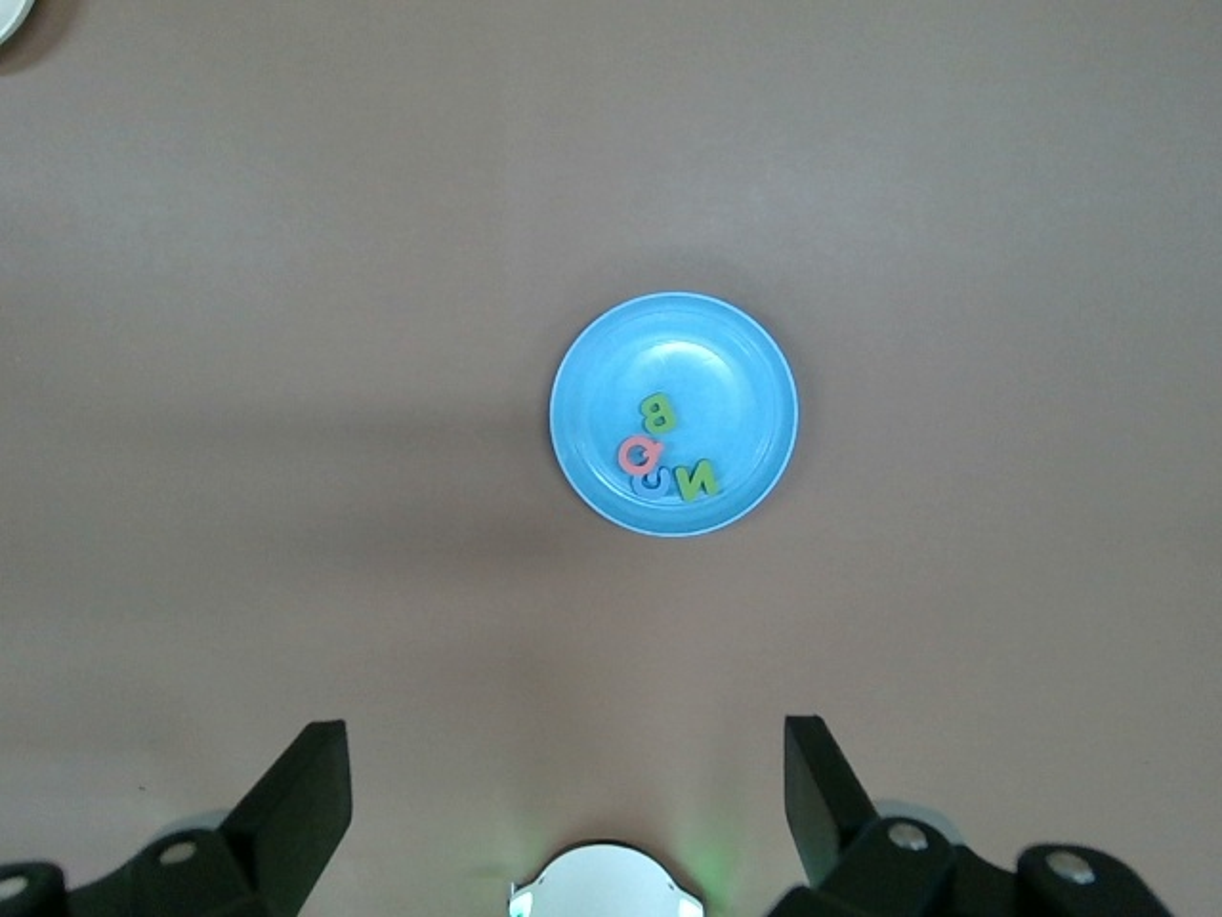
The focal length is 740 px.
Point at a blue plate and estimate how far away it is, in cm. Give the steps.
Location: (673, 392)
Edges: (587, 501), (761, 327)
Size in the image = sqrt((761 - 587)^2 + (501 - 327)^2) = 246 px
Physical size ≈ 19.7 cm
Depth = focal length * physical size / size in the image = 740 * 19.7 / 246 = 59.3 cm
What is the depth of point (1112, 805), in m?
0.676
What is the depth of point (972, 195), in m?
0.565
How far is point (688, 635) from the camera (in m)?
0.657
